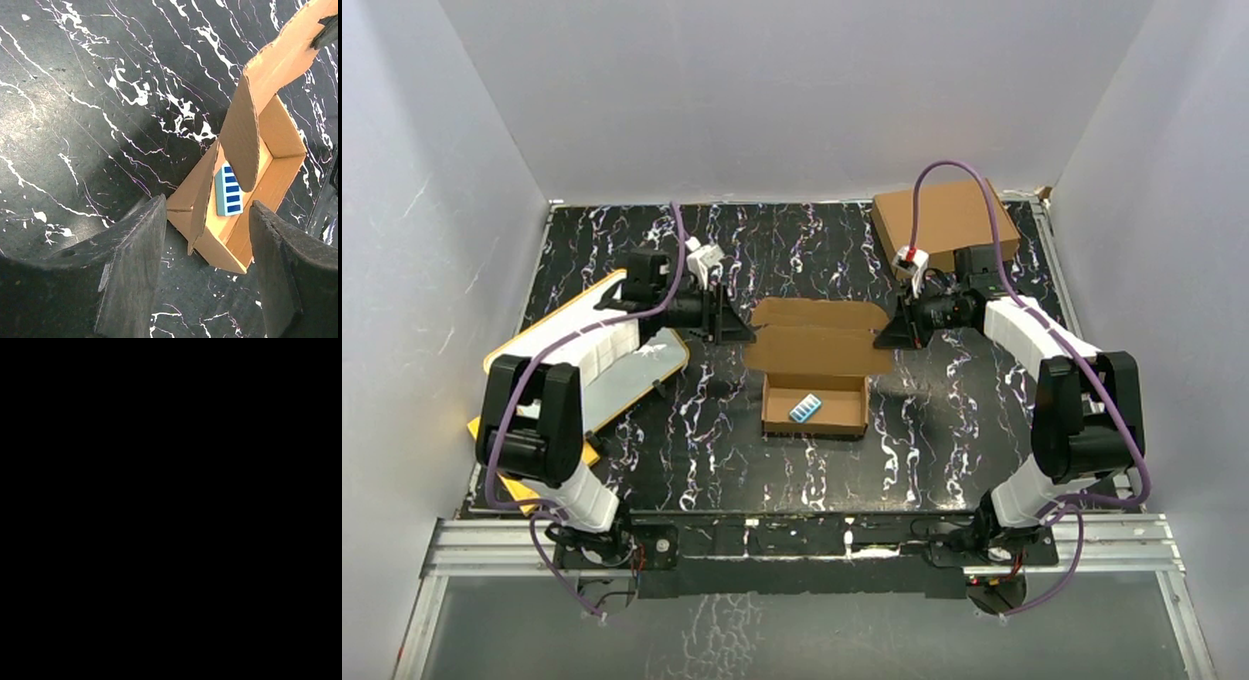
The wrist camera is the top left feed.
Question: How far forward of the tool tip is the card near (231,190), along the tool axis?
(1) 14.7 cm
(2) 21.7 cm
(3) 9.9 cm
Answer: (3)

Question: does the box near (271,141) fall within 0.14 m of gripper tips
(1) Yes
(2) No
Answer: (2)

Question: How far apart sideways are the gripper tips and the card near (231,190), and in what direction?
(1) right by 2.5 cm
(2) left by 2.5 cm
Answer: (1)

